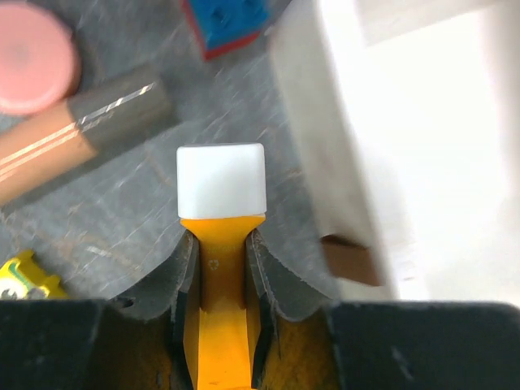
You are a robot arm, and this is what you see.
**Give me the width of the white cap, please. [inches]**
1.3 inches

**depth of the pink disc
[inches]**
6.8 inches

**Estimate how far from the lens the white cap is. [inches]**
5.1 inches

